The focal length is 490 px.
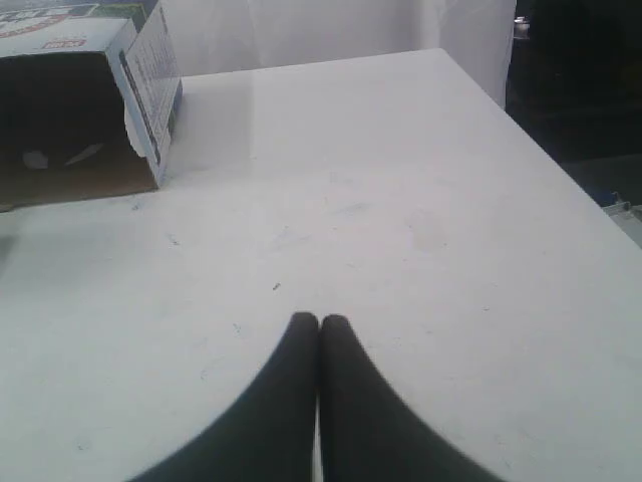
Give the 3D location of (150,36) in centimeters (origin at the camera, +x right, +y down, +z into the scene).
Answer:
(-17.3, -18.9, 51.3)

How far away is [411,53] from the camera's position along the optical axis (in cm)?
71.4

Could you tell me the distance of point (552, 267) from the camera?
34.4 cm

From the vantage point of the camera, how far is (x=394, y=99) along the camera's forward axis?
0.59m

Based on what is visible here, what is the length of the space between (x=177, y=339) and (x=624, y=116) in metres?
2.48

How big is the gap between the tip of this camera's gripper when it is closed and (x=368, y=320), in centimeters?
20.2

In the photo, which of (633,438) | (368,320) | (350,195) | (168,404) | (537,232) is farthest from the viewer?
(350,195)

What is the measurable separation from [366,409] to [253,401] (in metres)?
0.02

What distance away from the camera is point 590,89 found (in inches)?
90.06

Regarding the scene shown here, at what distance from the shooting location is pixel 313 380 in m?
0.09

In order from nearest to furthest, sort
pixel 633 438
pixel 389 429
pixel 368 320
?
pixel 389 429, pixel 633 438, pixel 368 320

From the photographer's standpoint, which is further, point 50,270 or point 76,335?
point 50,270

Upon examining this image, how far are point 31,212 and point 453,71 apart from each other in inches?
20.13

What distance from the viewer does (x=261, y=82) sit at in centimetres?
66.7

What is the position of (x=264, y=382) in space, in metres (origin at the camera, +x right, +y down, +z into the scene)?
(-0.009, 0.028, 0.085)

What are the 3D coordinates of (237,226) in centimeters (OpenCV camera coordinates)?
(-6.8, 0.5, 40.7)

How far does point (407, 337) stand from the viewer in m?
0.30

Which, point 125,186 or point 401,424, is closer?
point 401,424

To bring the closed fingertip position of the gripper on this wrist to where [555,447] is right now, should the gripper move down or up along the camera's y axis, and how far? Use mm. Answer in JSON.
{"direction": "down", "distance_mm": 79}

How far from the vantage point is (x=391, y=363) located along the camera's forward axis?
0.951 feet

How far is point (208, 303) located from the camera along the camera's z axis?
33.9cm

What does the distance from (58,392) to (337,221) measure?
0.23 metres

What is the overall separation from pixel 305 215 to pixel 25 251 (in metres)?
0.23

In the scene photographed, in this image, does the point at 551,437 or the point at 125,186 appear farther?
the point at 125,186

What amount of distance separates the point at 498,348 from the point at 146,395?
205 millimetres

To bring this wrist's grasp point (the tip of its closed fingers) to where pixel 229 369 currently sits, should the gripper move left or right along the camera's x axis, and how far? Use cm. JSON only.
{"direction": "left", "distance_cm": 5.3}

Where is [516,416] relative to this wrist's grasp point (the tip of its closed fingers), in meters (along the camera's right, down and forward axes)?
(0.102, 0.069, 0.137)
